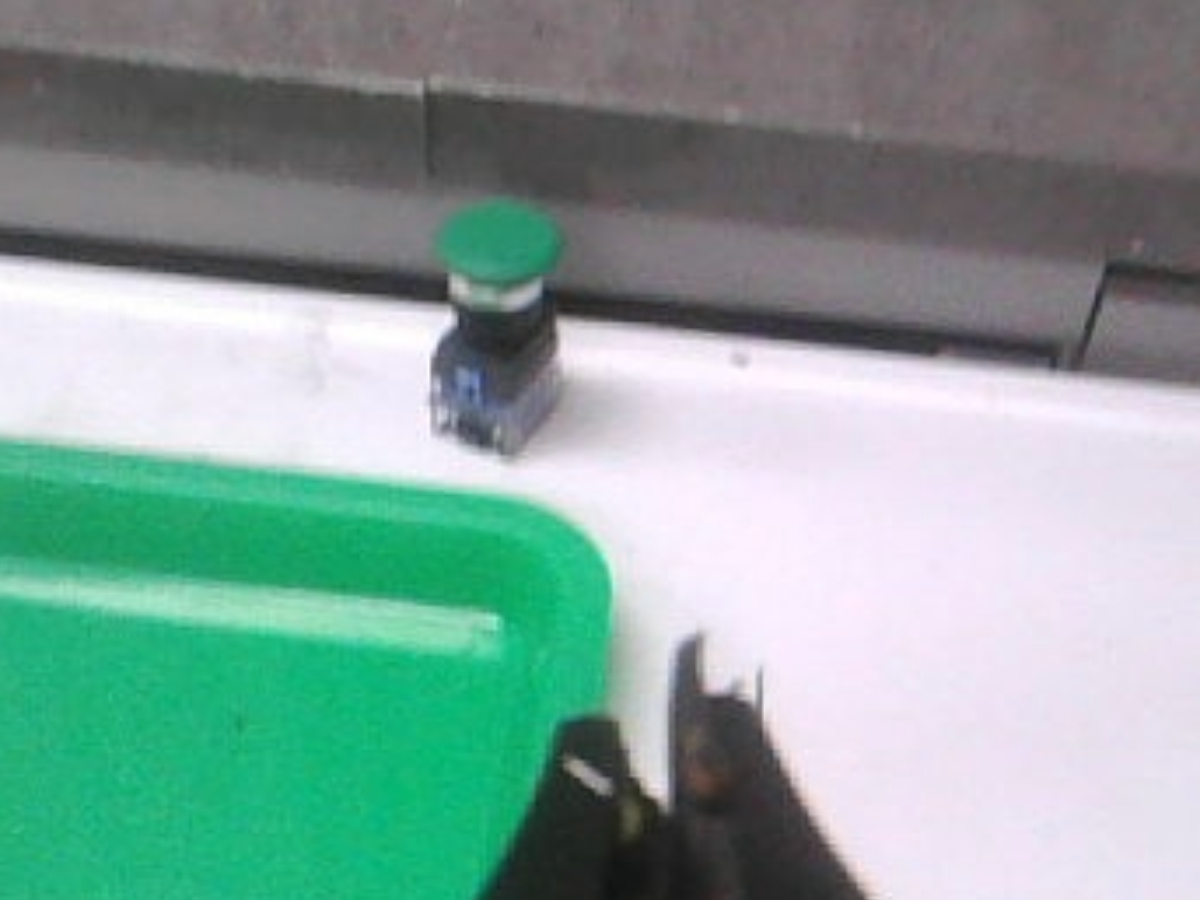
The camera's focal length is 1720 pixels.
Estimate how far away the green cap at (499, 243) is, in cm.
50.8
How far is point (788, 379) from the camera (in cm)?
58.6
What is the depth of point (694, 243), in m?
0.581
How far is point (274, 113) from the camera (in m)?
0.547
